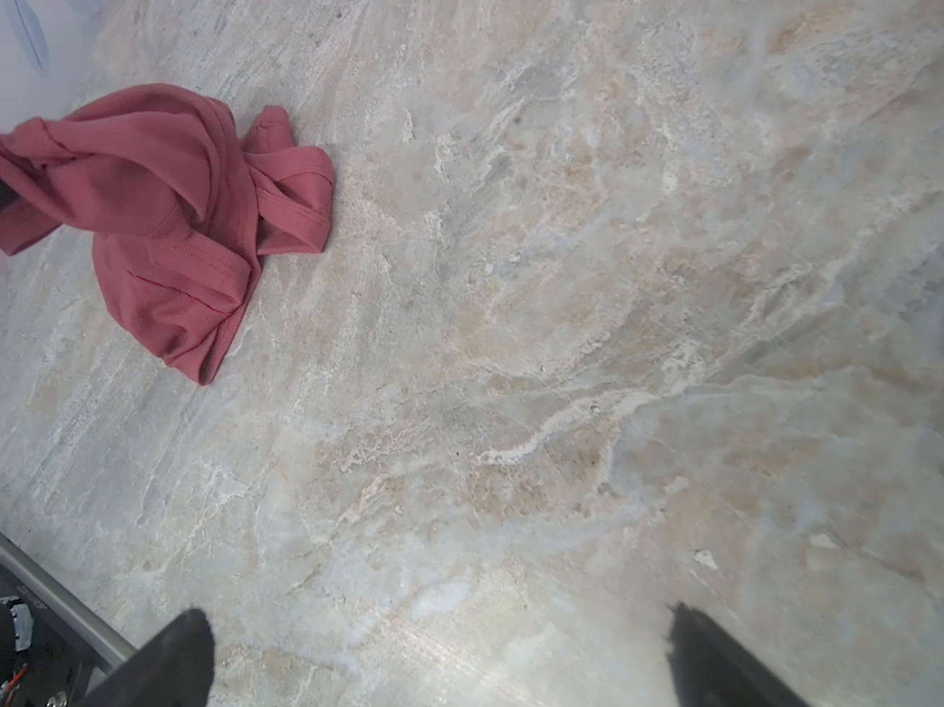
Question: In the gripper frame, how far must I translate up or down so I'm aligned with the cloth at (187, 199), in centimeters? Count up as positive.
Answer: +3.3

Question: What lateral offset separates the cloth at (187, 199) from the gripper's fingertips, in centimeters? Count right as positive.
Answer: -16.1

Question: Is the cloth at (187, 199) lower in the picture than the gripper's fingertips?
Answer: no

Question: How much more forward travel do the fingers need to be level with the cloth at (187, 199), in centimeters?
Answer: 26.3

